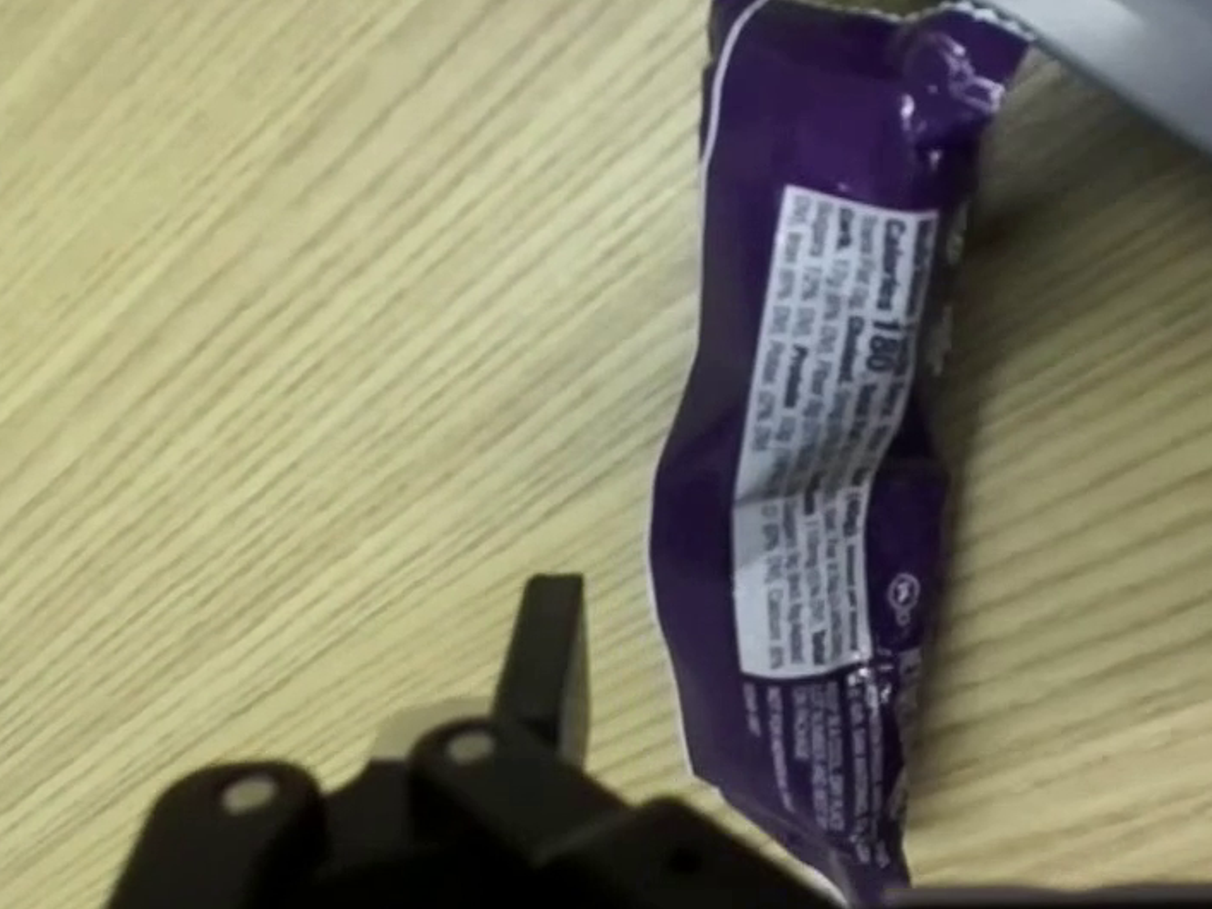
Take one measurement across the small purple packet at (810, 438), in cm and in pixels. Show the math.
Physical span ~ 12.4 cm
Edges: (756, 822), (870, 14)
Apparent span = sqrt((870 - 756)**2 + (822 - 14)**2) = 816 px
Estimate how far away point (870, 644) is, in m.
0.183
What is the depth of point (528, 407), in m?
0.210
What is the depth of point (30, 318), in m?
0.234
